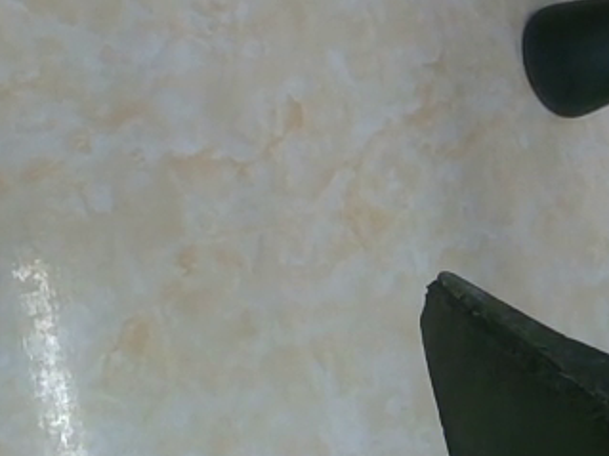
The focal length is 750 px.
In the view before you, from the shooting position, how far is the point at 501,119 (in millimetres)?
561

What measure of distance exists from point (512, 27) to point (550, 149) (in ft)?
0.319

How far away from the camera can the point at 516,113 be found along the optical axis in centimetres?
57.4

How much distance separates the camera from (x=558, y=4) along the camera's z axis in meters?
0.598

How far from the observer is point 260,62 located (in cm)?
41.8

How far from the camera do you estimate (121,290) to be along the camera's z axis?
1.137 ft

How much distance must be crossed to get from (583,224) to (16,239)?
0.453 m

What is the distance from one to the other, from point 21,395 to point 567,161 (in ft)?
1.506

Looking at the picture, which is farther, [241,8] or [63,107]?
[241,8]

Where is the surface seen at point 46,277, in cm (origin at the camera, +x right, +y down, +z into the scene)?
(-11.5, 2.2, 32.3)

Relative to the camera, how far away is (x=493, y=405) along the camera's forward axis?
0.117 m

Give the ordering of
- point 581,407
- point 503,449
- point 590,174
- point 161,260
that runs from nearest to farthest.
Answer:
point 581,407, point 503,449, point 161,260, point 590,174

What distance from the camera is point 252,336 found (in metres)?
0.394

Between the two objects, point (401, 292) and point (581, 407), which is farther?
point (401, 292)

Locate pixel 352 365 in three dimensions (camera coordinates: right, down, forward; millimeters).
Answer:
(26, 78, 437)

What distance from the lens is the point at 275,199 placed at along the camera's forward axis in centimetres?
41.5

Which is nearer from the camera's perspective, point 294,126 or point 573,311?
point 294,126

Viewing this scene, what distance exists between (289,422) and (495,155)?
0.842 feet

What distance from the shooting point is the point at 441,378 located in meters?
0.142

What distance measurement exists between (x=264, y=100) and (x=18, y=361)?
0.642ft

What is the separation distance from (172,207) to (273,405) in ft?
0.387

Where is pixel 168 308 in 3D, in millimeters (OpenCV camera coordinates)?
(-67, 39, 363)

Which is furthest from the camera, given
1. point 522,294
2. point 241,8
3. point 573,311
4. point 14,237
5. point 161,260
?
point 573,311
